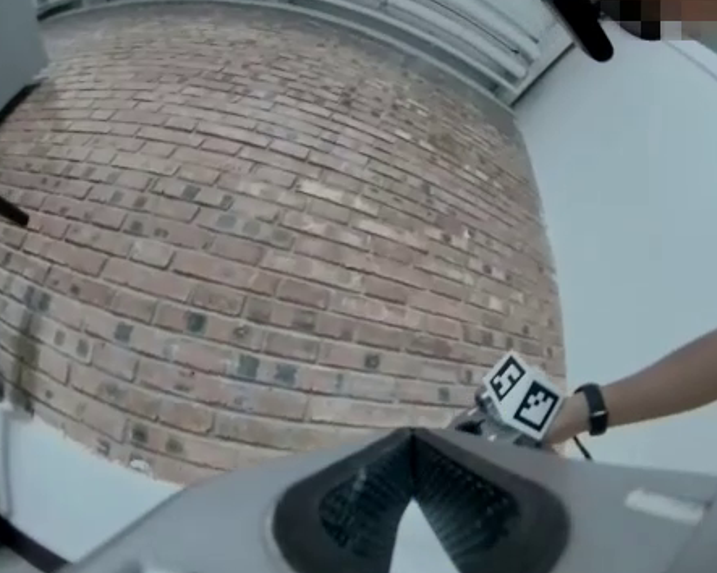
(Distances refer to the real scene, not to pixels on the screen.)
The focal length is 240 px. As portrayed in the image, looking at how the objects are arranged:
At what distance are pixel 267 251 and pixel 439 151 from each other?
2.420 ft

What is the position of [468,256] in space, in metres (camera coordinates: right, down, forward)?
(0.338, -0.098, 0.702)

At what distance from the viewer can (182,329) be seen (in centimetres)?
43.4

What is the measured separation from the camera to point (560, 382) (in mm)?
648

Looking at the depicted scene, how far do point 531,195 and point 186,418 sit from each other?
1.486 meters

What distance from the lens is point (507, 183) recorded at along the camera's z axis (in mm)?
931

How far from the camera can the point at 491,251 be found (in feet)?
2.438

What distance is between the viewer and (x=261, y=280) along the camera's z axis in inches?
20.13

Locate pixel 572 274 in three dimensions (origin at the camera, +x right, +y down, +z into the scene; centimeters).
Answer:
(85.8, -6.8, 76.2)

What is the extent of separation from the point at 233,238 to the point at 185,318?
0.640ft

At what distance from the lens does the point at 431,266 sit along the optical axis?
0.647 m

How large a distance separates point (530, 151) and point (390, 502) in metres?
1.716

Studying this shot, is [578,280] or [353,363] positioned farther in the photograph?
[578,280]

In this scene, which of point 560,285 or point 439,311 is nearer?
point 439,311

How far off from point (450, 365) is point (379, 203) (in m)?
0.480

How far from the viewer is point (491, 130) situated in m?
1.081

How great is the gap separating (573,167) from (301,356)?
1.390 metres

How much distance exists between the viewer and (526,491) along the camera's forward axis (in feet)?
0.136

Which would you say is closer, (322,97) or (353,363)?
(353,363)

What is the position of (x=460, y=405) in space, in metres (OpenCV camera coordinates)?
(0.250, 0.300, 0.529)

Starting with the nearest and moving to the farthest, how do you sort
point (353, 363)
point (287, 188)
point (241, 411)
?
point (241, 411), point (353, 363), point (287, 188)

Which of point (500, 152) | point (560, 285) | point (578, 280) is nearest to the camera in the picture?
point (578, 280)

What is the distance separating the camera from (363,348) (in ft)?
1.703
